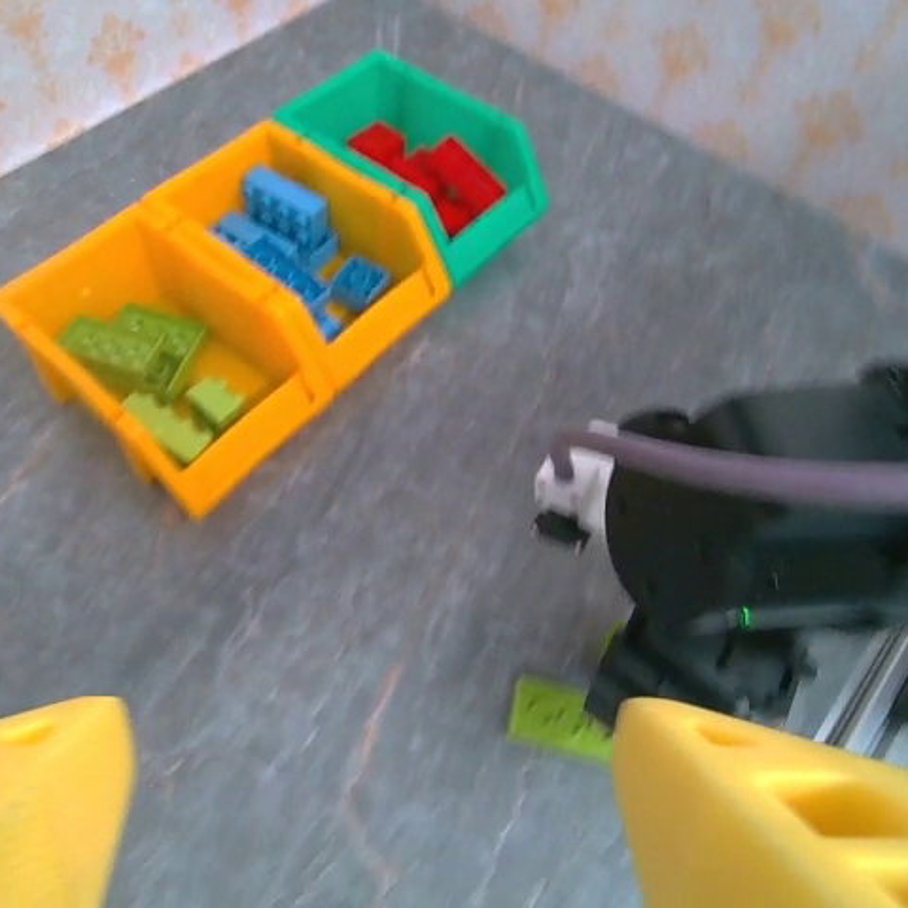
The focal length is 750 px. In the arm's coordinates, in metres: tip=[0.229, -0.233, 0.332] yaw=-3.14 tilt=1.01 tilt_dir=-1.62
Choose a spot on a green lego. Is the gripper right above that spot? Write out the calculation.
Green lego: at (555, 721)
Going straight down, the gripper lands at: (328, 867)
Offset right in the picture ≈ 0.119 m
Offset up in the picture ≈ 0.069 m
Picture right, in the arm's axes = (cos(yaw), sin(yaw)) = (cos(-3.14), sin(-3.14)) = (-1.000, -0.002)
Picture up, in the arm's axes = (-sin(yaw), cos(yaw)) = (0.002, -1.000)
Move = offset right × picture right + offset up × picture up = 0.119 × (-1.000, -0.002) + 0.069 × (0.002, -1.000) = (-0.119, -0.069) m
Goal = tip + move = (0.229, -0.233) + (-0.119, -0.069) = (0.110, -0.302) m
Distance to move = √((-0.119)² + (-0.069)²) = 0.138 m
Lined up (within 0.02 m)? 0.138 ≥ 0.02, so no
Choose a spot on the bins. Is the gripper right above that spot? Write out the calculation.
Bins: at (260, 284)
Going straight down, the gripper lands at: (328, 867)
Offset right in the picture ≈ -0.051 m
Offset up in the picture ≈ 0.309 m
Picture right, in the arm's axes = (cos(yaw), sin(yaw)) = (cos(-3.14), sin(-3.14)) = (-1.000, -0.002)
Picture up, in the arm's axes = (-sin(yaw), cos(yaw)) = (0.002, -1.000)
Move = offset right × picture right + offset up × picture up = -0.051 × (-1.000, -0.002) + 0.309 × (0.002, -1.000) = (0.052, -0.309) m
Goal = tip + move = (0.229, -0.233) + (0.052, -0.309) = (0.281, -0.542) m
Distance to move = √(0.052² + (-0.309)²) = 0.313 m
Lined up (within 0.02 m)? 0.313 ≥ 0.02, so no
